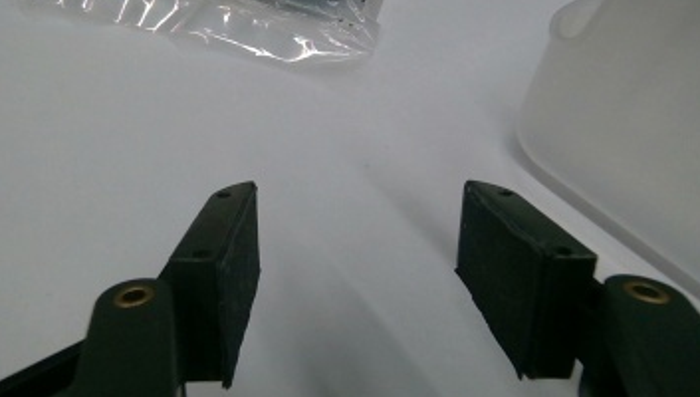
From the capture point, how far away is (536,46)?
0.224m

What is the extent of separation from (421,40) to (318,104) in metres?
0.072

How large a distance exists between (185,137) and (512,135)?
5.31 inches

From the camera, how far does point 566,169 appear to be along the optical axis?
0.156 m

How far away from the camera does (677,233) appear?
0.454 feet

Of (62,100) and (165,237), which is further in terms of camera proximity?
(62,100)

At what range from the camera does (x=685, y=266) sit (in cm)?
14.3

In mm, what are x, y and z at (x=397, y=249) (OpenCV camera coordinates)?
(16, 17, 148)

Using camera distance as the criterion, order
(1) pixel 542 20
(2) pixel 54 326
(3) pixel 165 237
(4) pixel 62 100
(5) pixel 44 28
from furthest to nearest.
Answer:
1. (1) pixel 542 20
2. (5) pixel 44 28
3. (4) pixel 62 100
4. (3) pixel 165 237
5. (2) pixel 54 326

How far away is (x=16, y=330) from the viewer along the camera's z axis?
120mm

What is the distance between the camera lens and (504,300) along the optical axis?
84 mm

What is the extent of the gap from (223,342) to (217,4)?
201 mm

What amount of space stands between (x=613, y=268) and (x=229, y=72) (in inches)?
6.71

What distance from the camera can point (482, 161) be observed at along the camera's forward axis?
0.573 feet

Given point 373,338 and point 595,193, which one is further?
point 595,193

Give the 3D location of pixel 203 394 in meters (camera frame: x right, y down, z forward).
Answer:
(-0.040, 0.053, 0.116)

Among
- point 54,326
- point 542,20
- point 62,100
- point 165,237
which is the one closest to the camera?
point 54,326

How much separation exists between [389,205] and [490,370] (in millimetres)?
61

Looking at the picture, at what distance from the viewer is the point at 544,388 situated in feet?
0.405

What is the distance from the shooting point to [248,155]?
165mm

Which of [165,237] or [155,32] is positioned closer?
[165,237]

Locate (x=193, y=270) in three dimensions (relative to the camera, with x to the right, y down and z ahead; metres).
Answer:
(-0.025, 0.011, 0.067)

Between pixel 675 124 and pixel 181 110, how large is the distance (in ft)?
0.551
